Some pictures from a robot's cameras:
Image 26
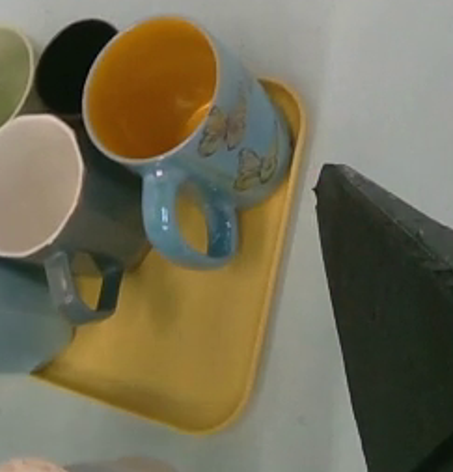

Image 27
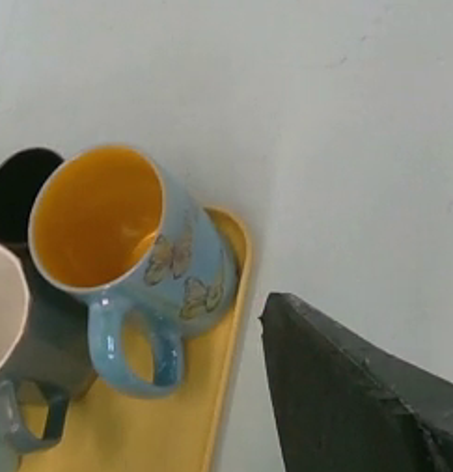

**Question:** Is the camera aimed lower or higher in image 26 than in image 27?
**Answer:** lower

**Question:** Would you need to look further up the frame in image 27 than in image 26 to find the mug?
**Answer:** no

